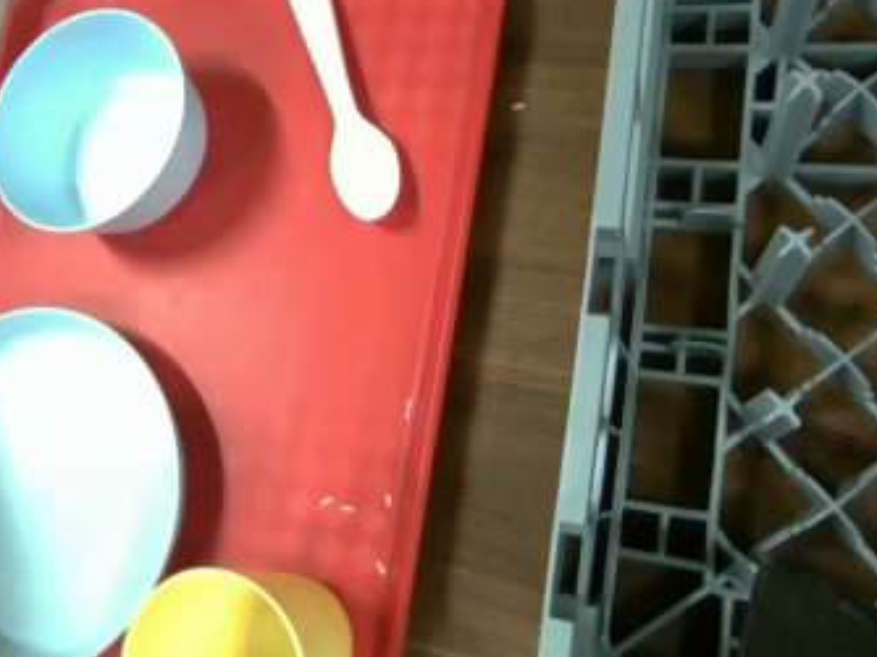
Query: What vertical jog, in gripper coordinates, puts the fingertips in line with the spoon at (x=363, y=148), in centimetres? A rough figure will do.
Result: down: 4 centimetres
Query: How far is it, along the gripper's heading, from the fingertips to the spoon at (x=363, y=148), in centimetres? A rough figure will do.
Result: 33 centimetres
